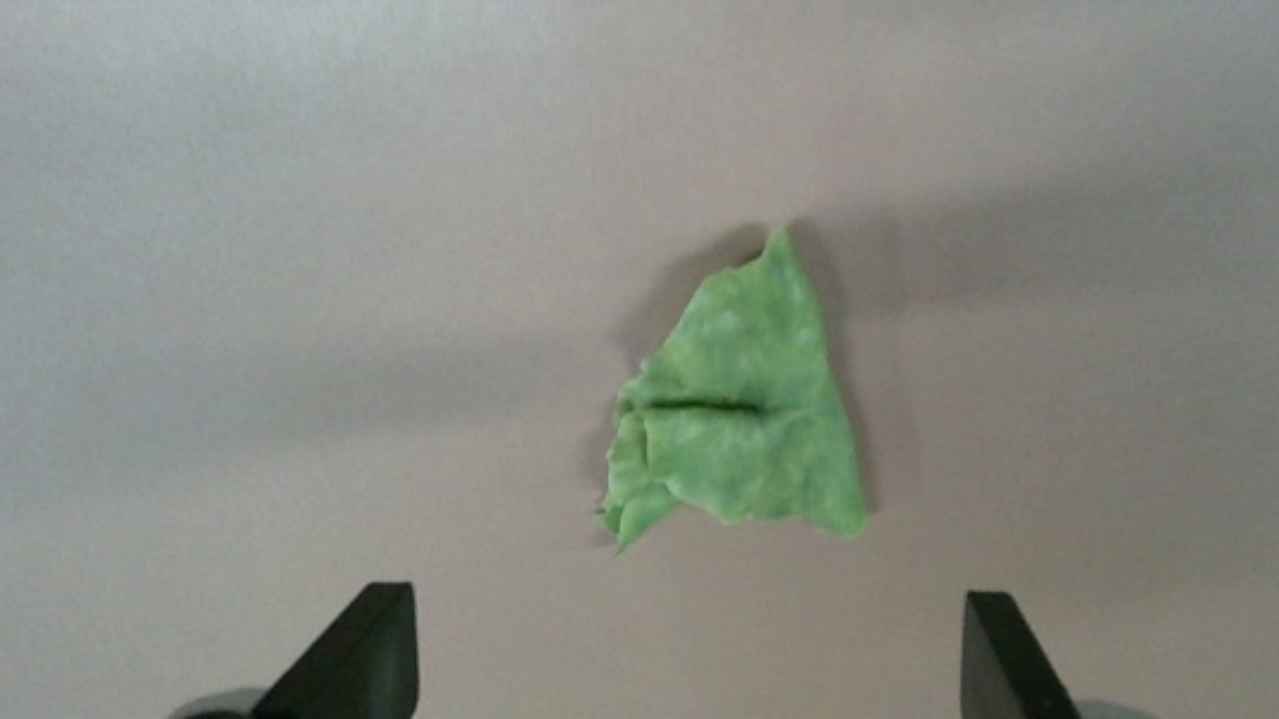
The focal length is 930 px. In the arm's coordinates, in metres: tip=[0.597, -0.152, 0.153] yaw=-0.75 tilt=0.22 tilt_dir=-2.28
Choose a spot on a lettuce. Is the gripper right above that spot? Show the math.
Lettuce: at (738, 406)
Spot straight below the gripper: (711, 355)
Offset right in the picture ~ 0.008 m
Offset up in the picture ~ -0.023 m
Picture right, in the arm's axes = (cos(yaw), sin(yaw)) = (cos(-0.75), sin(-0.75)) = (0.732, -0.682)
Picture up, in the arm's axes = (-sin(yaw), cos(yaw)) = (0.682, 0.732)
Move = offset right * picture right + offset up * picture up = 0.008 * (0.732, -0.682) + (-0.023) * (0.682, 0.732) = (-0.010, -0.022) m
Target = tip + move = (0.597, -0.152) + (-0.010, -0.022) = (0.587, -0.174) m
Distance to move = sqrt((-0.010)**2 + (-0.022)**2) = 0.024 m
Lined up (within 0.02 m)? 0.024 >= 0.02, so no
